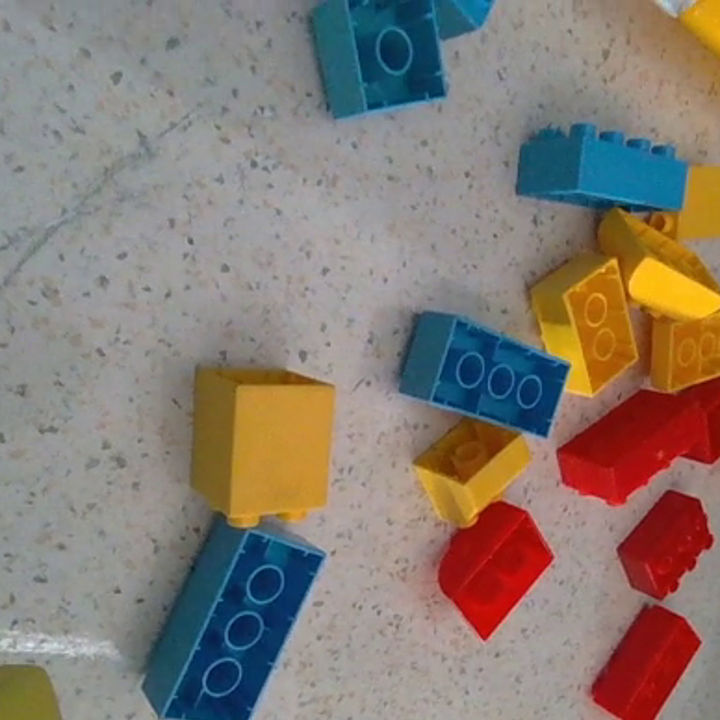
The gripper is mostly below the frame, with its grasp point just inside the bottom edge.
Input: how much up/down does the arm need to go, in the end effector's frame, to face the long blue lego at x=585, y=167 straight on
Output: 4 cm up
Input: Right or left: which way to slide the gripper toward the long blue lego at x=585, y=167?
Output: right
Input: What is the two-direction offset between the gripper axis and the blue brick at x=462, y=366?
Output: 2 cm right; 2 cm down
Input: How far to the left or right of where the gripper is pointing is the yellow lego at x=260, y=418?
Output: 4 cm left
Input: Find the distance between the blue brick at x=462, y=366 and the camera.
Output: 26 cm
